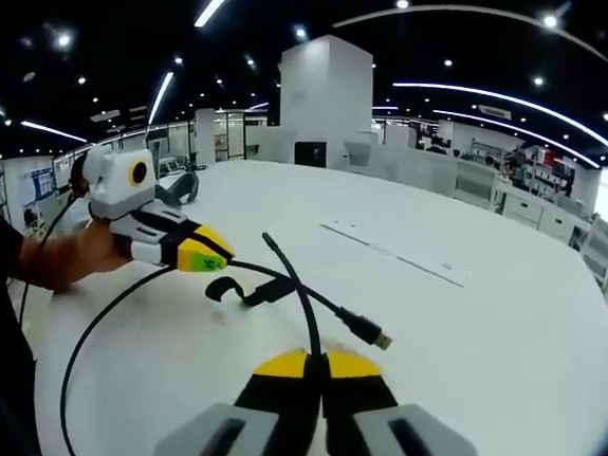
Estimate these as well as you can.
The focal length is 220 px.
Report the depth value at the spot at (152, 107). (in centimeters) Digits only.
=> 402.3
What is the true 3D distance from the spot at (346, 245) to the spot at (152, 107), in centimeters? Digits only.
=> 616.8
At what distance from the camera does the spot at (273, 194) appear, in centimeters? Digits only.
=> 66.4
how far apart the spot at (493, 140) and the spot at (235, 126)
(in centimeters) Digits only.
=> 713.9
How do the spot at (346, 245) and the spot at (493, 140) compare, which is closer to the camera?
=> spot at (346, 245)
